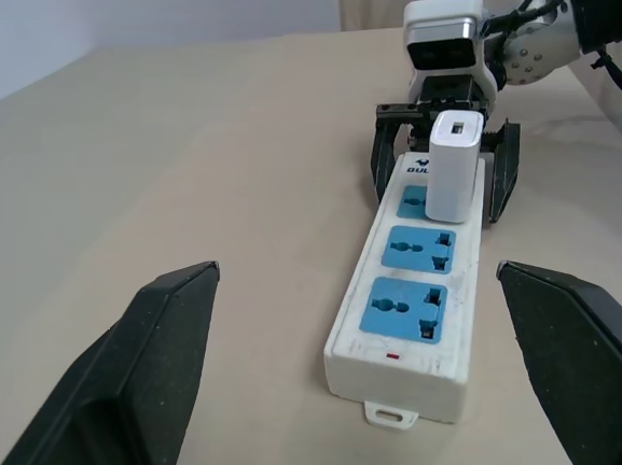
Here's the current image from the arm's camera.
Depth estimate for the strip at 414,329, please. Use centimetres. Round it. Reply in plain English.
The strip at 414,329 appears at a camera distance of 18 centimetres.

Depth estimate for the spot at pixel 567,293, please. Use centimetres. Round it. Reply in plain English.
The spot at pixel 567,293 appears at a camera distance of 8 centimetres.

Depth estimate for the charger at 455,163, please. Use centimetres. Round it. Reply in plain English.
The charger at 455,163 appears at a camera distance of 21 centimetres.

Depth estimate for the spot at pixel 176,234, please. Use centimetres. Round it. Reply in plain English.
The spot at pixel 176,234 appears at a camera distance of 31 centimetres.

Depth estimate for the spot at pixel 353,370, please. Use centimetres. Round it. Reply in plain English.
The spot at pixel 353,370 appears at a camera distance of 18 centimetres.

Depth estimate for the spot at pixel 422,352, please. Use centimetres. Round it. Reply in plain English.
The spot at pixel 422,352 appears at a camera distance of 17 centimetres.

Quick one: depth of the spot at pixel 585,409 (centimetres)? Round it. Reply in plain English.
From the lens, the spot at pixel 585,409 is about 7 centimetres away.

